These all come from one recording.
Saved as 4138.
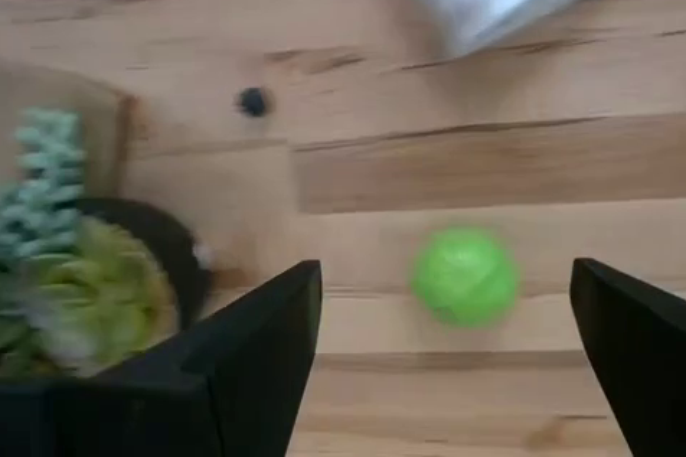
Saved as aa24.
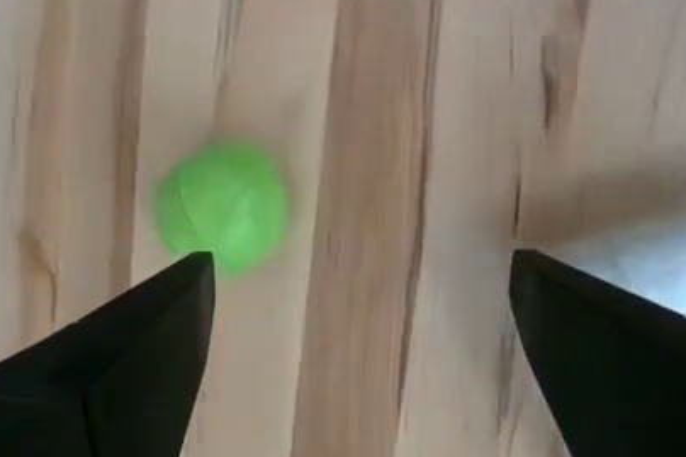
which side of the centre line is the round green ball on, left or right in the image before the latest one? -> right
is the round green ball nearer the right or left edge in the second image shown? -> left
